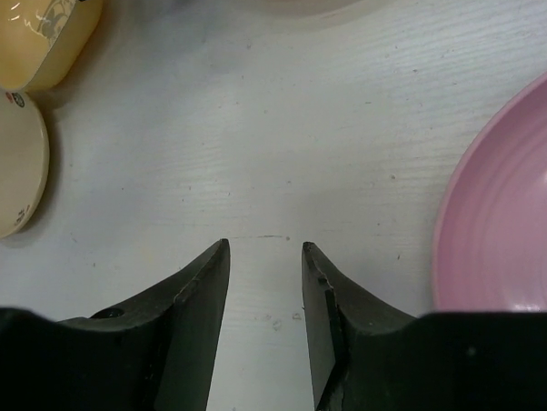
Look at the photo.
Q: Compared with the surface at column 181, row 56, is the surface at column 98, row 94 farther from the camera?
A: Yes
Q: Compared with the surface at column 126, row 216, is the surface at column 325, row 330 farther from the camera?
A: No
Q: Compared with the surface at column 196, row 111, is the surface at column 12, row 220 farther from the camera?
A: Yes
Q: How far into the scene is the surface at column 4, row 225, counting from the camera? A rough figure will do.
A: 36 cm
